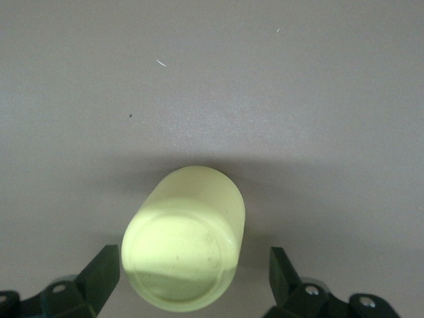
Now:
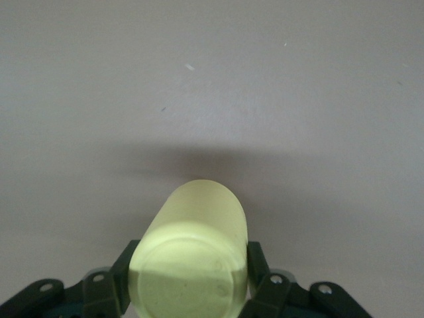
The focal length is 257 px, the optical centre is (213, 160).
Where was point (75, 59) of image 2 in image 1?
[24, 60]
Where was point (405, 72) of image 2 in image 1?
out of view
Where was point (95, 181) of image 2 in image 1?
[50, 205]
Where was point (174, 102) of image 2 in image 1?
[144, 106]
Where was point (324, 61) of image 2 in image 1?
[328, 48]
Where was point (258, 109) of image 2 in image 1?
[247, 111]
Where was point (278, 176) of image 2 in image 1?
[276, 194]
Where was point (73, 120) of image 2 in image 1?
[24, 133]
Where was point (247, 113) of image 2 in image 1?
[234, 117]
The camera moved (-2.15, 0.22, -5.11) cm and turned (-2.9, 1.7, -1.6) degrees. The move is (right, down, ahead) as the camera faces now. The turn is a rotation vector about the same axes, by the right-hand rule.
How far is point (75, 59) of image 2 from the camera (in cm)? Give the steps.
In image 1: (24, 60)
Lens distortion: small
Corrected for the turn = (24, 60) rotated by (2.9, -1.7, 1.6) degrees = (11, 37)
Parallax in x = 11 - 75 = -64 px
Pixels from centre = 11 - 213 = -202 px
Depth = (focal length * move right - pixels from centre * move ahead) / parallax = (257 * (-2.15) - (-202) * (-5.11)) / (-64) = (-552.55 - 1032.22) / (-64) = -1584.77 / (-64) = 24.8 cm
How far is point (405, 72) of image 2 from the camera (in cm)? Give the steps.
In image 1: out of view, so can't triangulate
Depth ~ 24.5 cm
